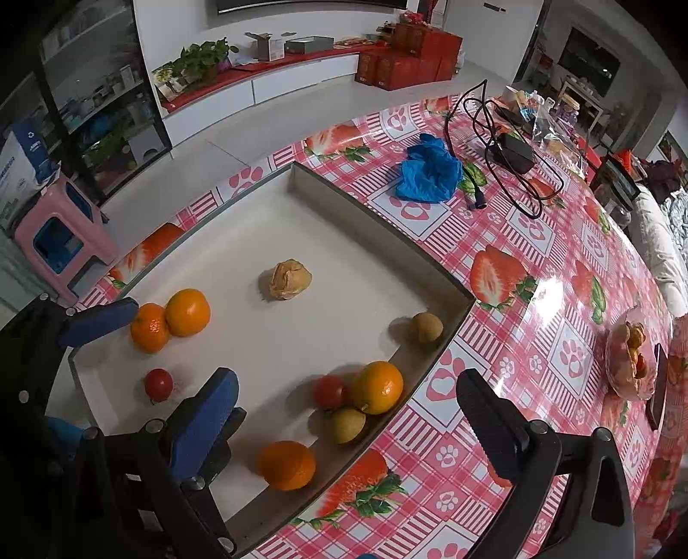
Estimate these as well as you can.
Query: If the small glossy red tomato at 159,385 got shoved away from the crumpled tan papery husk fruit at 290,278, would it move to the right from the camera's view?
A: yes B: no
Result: B
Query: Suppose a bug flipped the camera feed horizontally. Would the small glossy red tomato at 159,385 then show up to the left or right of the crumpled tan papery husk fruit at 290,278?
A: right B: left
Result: A
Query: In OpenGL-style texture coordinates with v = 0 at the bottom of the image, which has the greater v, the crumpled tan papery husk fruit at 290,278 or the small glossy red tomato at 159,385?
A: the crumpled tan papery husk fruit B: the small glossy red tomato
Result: A
